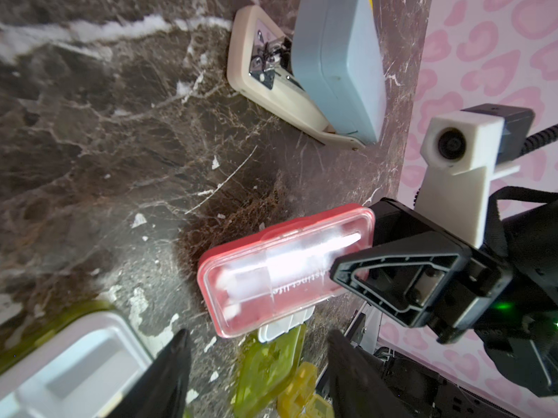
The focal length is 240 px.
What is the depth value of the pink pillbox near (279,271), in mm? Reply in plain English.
The estimated depth of the pink pillbox near (279,271) from the camera is 148 mm.
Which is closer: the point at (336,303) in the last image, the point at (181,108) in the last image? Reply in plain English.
When the point at (336,303) in the last image and the point at (181,108) in the last image are compared by distance to the camera, the closer is the point at (181,108) in the last image.
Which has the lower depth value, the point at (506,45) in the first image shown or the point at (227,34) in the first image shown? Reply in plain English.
From the camera's viewpoint, the closer of the point at (506,45) in the first image shown and the point at (227,34) in the first image shown is the point at (227,34) in the first image shown.
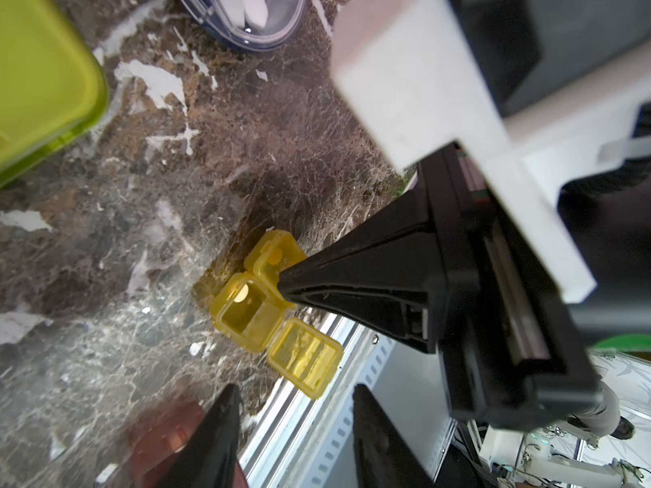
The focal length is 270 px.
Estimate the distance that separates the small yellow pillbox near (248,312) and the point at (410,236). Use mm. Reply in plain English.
The direct distance between the small yellow pillbox near (248,312) and the point at (410,236) works out to 101 mm.
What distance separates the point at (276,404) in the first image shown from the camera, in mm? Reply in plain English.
In camera coordinates, the point at (276,404) in the first image shown has a depth of 281 mm.
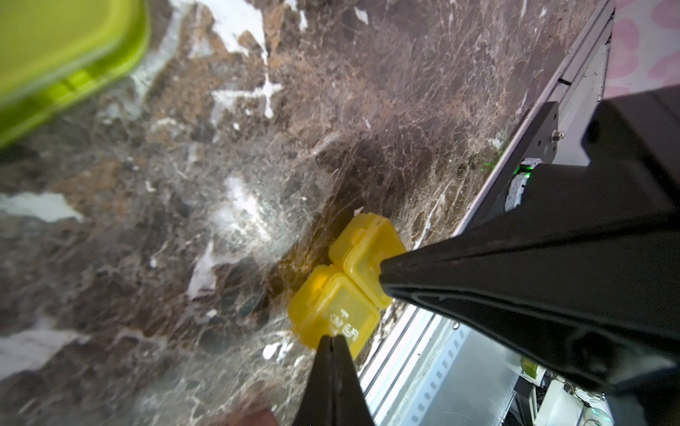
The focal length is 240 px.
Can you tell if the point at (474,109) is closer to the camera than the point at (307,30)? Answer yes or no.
no
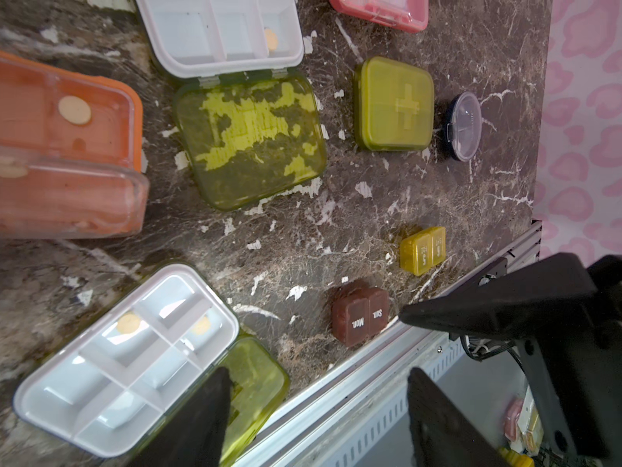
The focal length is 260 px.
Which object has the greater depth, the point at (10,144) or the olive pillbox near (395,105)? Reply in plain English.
Of the point at (10,144) and the olive pillbox near (395,105), the one with the larger depth is the olive pillbox near (395,105).
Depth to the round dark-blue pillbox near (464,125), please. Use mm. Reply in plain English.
The image puts the round dark-blue pillbox near (464,125) at a depth of 306 mm.
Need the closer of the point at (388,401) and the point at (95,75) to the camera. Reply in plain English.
Looking at the point at (388,401) and the point at (95,75), the camera sits closer to the point at (95,75).
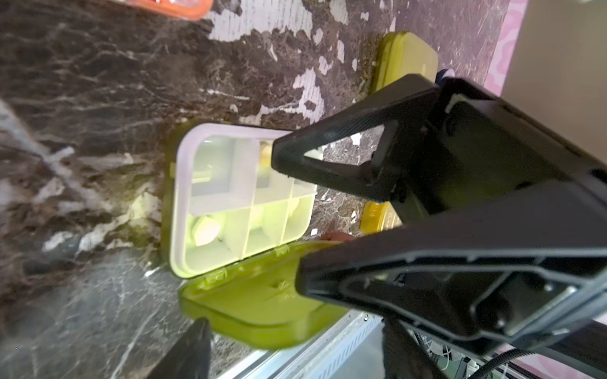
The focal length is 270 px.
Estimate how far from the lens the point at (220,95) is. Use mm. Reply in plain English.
Relative to the camera, the point at (220,95) sits at a depth of 122 mm.
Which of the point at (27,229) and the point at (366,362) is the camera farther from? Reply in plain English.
For the point at (27,229) versus the point at (366,362), the deeper object is the point at (366,362).
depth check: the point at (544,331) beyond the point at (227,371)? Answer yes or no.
no
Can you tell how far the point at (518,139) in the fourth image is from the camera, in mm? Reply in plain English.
Seen from the camera, the point at (518,139) in the fourth image lies at a depth of 456 mm.
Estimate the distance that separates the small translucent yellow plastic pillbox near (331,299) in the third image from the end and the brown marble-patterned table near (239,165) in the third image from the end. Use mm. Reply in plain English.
distance from the small translucent yellow plastic pillbox near (331,299) in the third image from the end to the brown marble-patterned table near (239,165) in the third image from the end is roughly 59 mm
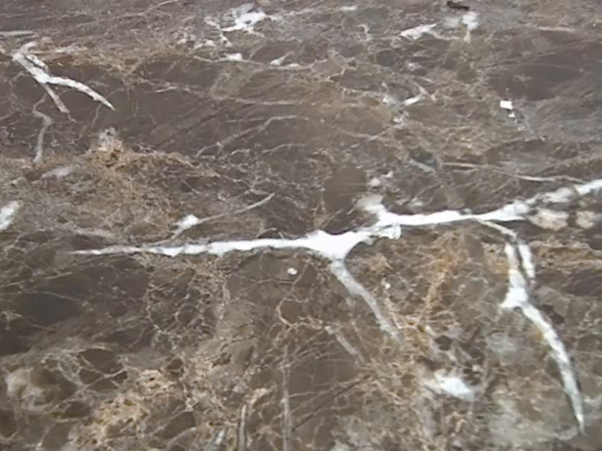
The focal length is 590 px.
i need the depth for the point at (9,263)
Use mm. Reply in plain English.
The range from the camera to the point at (9,263) is 222 mm.
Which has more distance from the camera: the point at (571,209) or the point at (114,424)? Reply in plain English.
Of the point at (114,424) and the point at (571,209), the one with the larger depth is the point at (571,209).
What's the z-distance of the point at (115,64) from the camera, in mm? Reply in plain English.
From where the picture was taken, the point at (115,64) is about 315 mm away.
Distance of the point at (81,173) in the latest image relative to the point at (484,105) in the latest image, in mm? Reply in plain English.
Between the point at (484,105) in the latest image and the point at (81,173) in the latest image, the distance is 183 mm.
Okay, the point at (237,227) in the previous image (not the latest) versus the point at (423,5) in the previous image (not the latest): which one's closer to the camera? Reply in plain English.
Checking the point at (237,227) in the previous image (not the latest) against the point at (423,5) in the previous image (not the latest), the one with less depth is the point at (237,227) in the previous image (not the latest).
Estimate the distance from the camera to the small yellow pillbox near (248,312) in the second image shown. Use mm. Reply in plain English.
The z-distance from the camera to the small yellow pillbox near (248,312) in the second image shown is 159 mm.
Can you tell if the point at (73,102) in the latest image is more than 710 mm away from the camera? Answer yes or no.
no
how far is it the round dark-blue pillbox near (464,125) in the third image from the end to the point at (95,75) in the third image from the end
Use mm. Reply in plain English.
The real-world distance between the round dark-blue pillbox near (464,125) in the third image from the end and the point at (95,75) in the third image from the end is approximately 341 mm.
